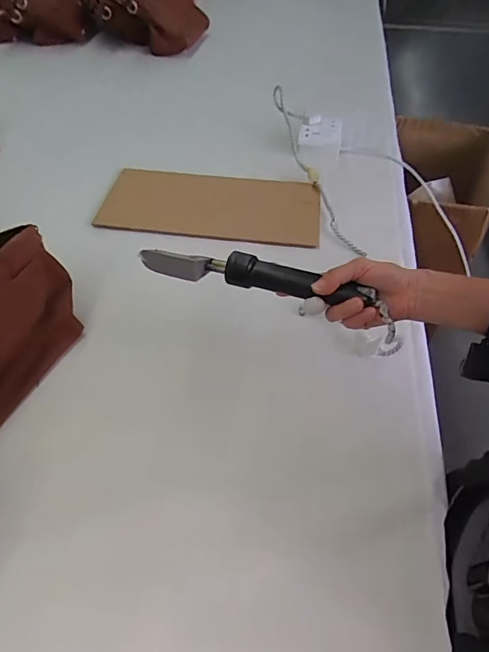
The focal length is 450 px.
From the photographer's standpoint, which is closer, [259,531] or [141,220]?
[259,531]

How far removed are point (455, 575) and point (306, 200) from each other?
2.300 ft

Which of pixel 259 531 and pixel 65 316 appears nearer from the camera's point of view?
pixel 259 531

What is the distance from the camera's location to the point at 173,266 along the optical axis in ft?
1.727

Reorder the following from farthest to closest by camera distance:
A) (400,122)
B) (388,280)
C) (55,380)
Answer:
(400,122) → (55,380) → (388,280)

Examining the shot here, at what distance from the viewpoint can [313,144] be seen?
0.921 metres

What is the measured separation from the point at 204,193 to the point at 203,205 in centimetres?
3.2

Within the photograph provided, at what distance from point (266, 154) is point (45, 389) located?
2.431ft

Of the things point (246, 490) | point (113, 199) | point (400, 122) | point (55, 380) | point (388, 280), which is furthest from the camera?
point (400, 122)

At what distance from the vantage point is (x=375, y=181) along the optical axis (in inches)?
39.40

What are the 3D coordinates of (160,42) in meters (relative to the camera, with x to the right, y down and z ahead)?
(-0.234, -0.789, 1.260)

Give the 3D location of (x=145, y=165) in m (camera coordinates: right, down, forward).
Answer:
(-0.439, -0.715, 2.016)

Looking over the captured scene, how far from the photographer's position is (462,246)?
3.726 feet

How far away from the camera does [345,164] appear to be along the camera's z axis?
964 millimetres

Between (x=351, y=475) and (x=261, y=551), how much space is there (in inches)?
4.97

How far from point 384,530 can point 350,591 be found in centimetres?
6.9

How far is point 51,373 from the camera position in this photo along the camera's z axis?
0.600 metres

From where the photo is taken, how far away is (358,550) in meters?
0.473

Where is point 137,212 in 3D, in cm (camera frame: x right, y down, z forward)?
(-23.5, -24.9, 99.8)

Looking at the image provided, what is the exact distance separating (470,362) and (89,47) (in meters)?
1.477

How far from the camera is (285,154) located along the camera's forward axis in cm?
101.3

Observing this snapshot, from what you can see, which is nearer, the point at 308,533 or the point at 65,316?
the point at 308,533

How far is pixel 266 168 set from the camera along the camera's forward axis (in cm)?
109.3
